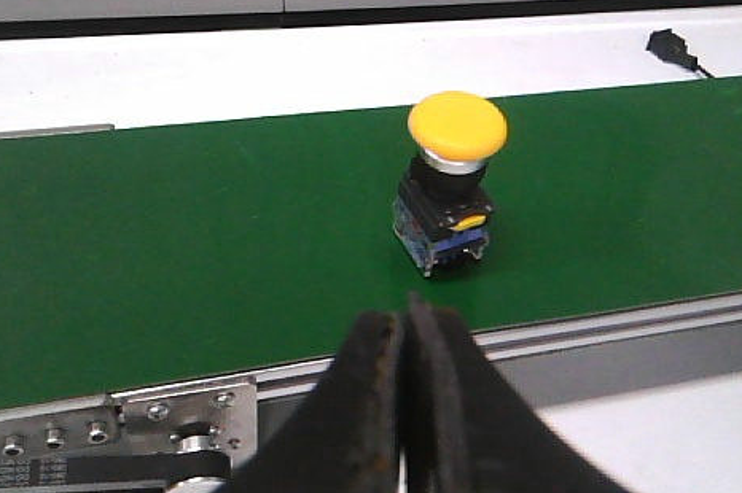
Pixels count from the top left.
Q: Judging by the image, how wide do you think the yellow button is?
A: 1.4 inches
